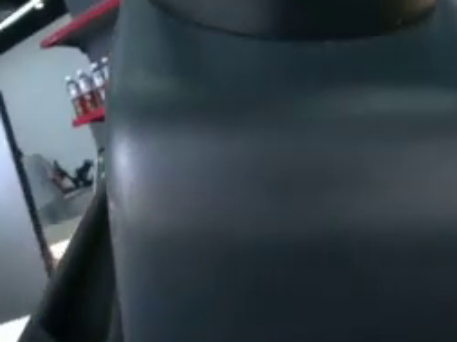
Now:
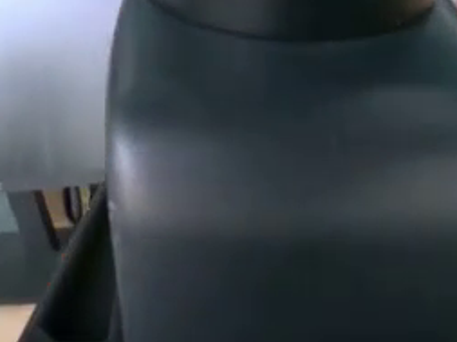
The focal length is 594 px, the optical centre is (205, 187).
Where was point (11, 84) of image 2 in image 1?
out of view
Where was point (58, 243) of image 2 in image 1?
out of view
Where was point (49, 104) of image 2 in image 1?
out of view
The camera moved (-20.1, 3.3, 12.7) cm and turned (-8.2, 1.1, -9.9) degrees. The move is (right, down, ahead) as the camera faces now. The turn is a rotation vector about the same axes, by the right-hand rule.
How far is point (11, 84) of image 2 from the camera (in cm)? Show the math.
Same point in image 1: out of view, so can't triangulate
Estimated depth ≈ 62.4 cm
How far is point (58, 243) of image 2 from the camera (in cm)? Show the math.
Same point in image 1: out of view, so can't triangulate
Estimated depth ≈ 71.9 cm
